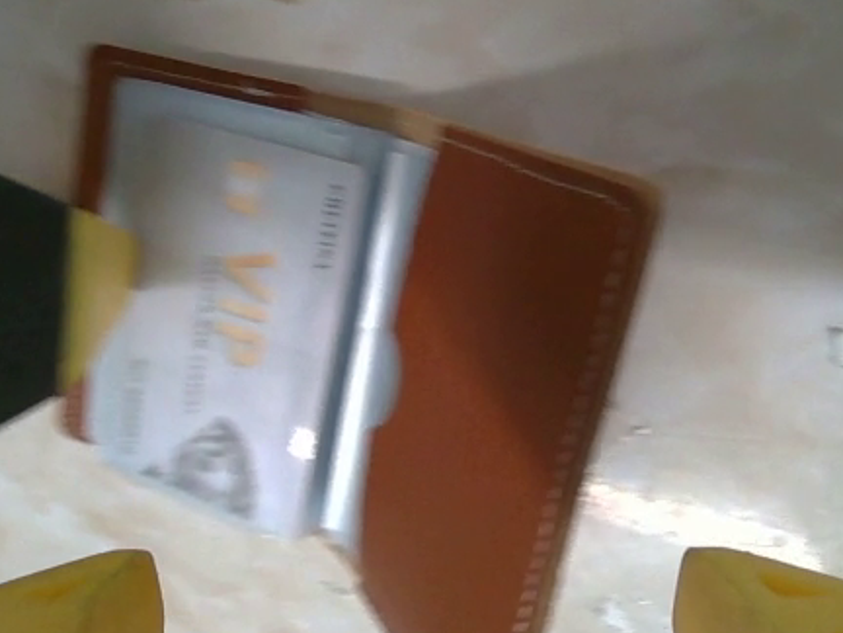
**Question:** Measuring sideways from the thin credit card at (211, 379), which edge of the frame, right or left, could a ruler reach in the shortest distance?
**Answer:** left

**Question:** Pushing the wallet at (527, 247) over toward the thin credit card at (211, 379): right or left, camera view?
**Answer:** left

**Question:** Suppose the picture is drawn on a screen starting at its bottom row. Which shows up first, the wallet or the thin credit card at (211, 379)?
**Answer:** the thin credit card

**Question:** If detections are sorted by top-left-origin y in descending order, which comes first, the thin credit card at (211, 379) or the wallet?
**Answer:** the thin credit card

